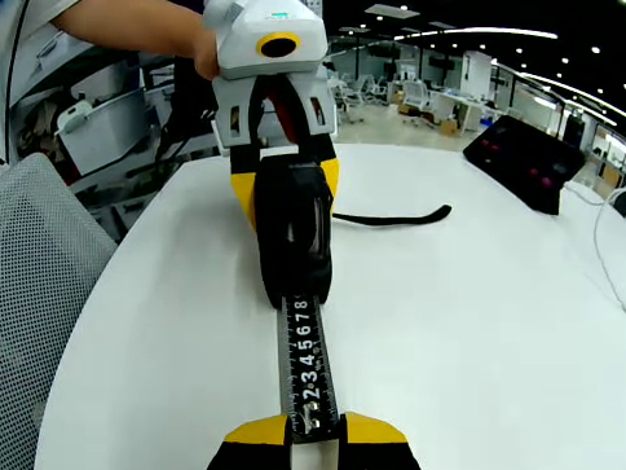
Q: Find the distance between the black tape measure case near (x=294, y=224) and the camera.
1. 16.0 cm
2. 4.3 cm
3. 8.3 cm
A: 1.
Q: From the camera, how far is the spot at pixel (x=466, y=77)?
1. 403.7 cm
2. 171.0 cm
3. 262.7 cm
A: 1.
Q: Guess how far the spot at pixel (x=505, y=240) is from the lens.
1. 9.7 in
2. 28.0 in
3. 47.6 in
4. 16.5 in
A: 1.
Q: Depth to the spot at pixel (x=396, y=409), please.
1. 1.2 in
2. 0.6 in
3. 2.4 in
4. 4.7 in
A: 4.
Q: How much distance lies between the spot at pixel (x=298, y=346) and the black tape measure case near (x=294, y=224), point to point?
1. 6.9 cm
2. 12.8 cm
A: 1.
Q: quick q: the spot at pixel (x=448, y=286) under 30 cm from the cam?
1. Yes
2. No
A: 1.
